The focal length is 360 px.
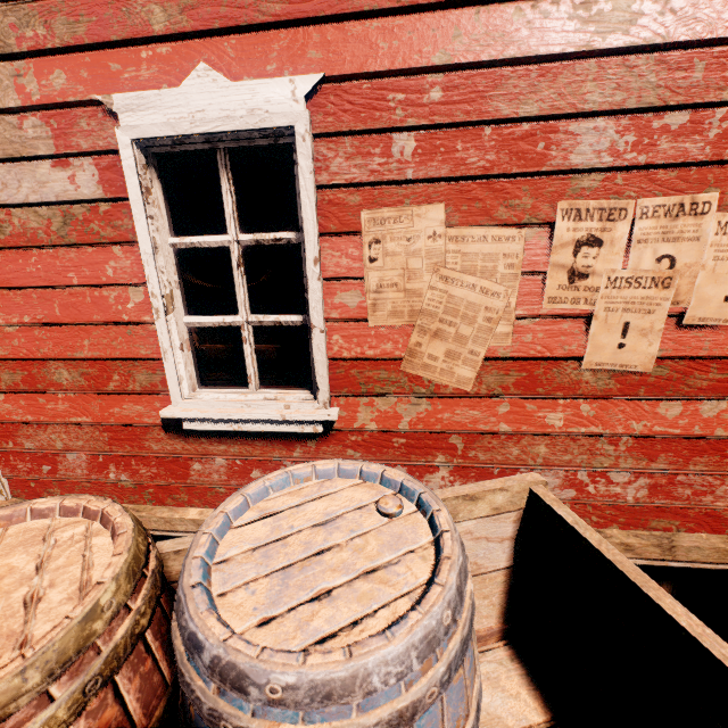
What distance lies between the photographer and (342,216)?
1765 mm

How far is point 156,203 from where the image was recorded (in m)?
1.89

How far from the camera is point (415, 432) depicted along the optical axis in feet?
6.81

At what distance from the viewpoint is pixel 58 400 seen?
90.2 inches

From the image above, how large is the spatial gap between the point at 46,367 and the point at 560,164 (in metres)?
3.01

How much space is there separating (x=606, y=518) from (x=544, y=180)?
1.86m

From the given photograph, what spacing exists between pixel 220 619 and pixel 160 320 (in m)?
1.75

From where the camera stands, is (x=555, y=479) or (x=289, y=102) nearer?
(x=289, y=102)

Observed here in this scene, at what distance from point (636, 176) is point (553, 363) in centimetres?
89

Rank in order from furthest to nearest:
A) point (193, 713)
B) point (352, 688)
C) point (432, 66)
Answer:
point (432, 66) > point (193, 713) > point (352, 688)

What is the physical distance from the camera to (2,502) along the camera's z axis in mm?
2539

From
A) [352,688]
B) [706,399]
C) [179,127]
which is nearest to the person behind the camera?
[352,688]

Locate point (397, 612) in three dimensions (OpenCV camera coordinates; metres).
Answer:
(0.06, 0.46, 0.67)

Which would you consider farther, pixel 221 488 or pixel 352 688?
pixel 221 488

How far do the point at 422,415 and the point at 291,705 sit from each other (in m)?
1.56

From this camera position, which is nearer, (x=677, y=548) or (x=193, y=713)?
(x=193, y=713)

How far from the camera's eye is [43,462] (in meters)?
2.45

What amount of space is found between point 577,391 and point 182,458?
7.69ft

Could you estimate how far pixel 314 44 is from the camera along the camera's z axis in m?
1.58

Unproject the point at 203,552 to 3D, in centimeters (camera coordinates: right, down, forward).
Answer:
(-35, 41, 78)

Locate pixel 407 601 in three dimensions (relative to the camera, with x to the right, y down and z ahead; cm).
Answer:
(8, 45, 69)

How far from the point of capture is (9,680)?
0.56m

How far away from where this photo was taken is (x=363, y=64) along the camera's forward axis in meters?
1.57
